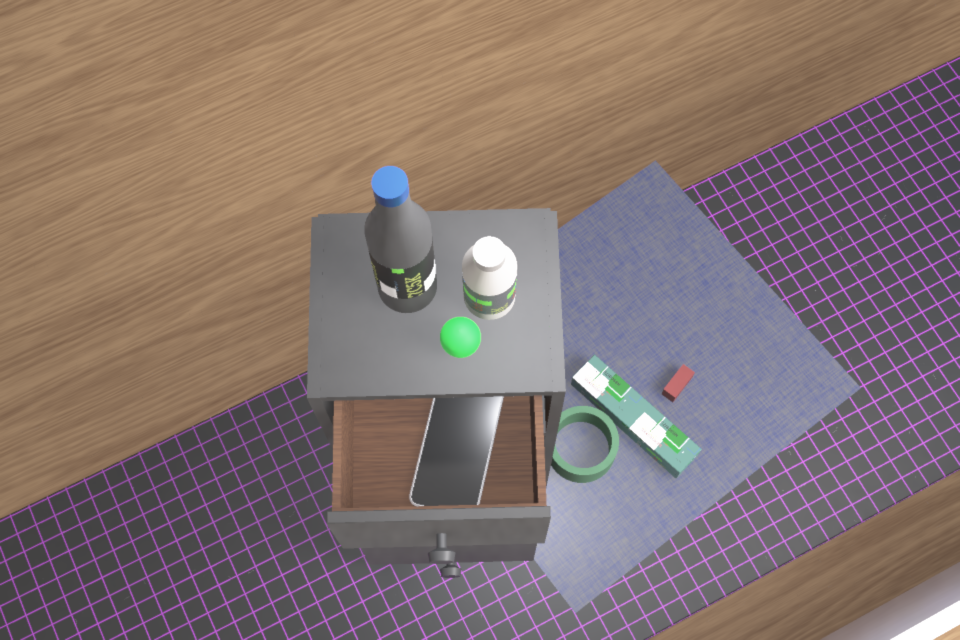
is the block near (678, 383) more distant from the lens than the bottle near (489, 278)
yes
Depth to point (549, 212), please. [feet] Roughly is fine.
4 feet
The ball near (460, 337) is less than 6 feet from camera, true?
yes
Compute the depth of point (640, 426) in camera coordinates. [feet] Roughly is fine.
5 feet
